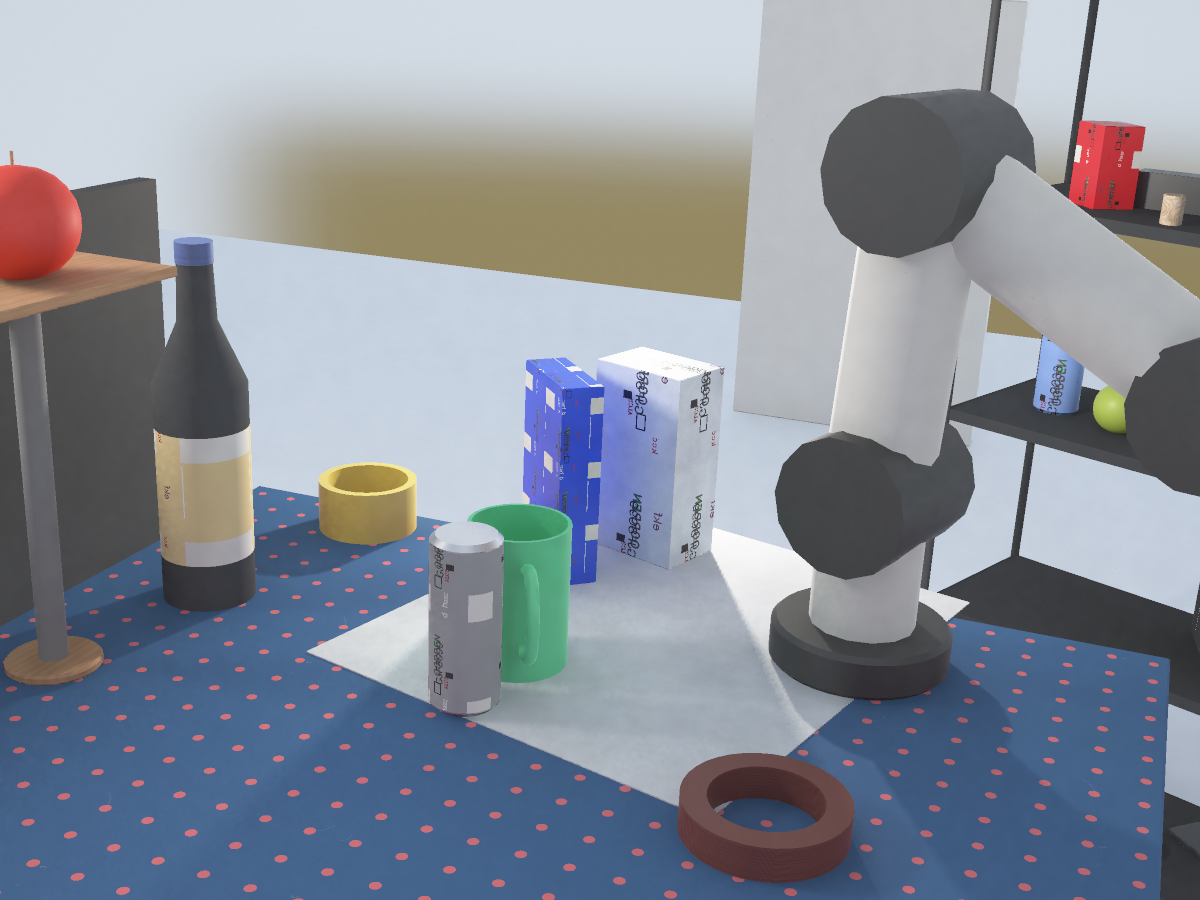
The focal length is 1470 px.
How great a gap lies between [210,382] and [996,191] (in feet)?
1.998

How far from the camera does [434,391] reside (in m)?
4.470

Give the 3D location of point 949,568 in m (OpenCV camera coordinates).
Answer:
(0.793, 0.269, 3.329)

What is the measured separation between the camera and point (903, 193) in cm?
99.2

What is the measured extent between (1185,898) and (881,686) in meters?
1.318

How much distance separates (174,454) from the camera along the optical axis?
3.828 feet

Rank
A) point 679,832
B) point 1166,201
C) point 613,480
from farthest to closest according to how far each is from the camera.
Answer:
point 1166,201
point 613,480
point 679,832

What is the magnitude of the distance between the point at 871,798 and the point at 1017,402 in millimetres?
1410

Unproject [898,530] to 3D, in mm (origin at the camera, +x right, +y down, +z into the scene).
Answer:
(215, 58, 1055)

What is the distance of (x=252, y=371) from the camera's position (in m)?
4.593

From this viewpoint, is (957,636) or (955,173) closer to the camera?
(955,173)

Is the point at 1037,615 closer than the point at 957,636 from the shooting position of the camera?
No

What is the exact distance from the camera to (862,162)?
39.60 inches

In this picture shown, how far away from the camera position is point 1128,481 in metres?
3.949

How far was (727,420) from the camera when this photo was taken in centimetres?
431.6

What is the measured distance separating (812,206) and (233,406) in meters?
3.169

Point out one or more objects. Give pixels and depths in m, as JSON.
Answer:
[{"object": "can", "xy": [465, 618], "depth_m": 1.031}, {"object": "mug", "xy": [533, 588], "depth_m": 1.058}]

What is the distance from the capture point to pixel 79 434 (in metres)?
1.396
